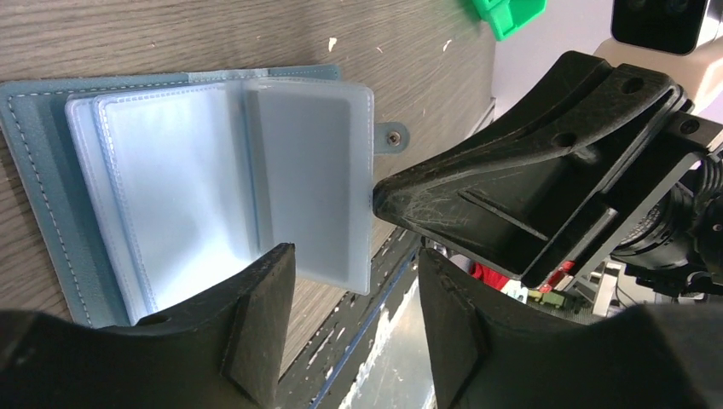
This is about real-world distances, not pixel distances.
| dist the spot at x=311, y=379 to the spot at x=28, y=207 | 23 cm |
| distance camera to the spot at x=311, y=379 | 28 cm |
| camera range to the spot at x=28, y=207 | 11 cm |
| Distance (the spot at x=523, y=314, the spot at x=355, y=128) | 9 cm |
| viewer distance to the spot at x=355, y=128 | 14 cm |
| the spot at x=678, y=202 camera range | 19 cm |
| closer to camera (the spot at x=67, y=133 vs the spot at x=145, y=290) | the spot at x=67, y=133 |
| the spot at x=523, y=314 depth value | 7 cm |
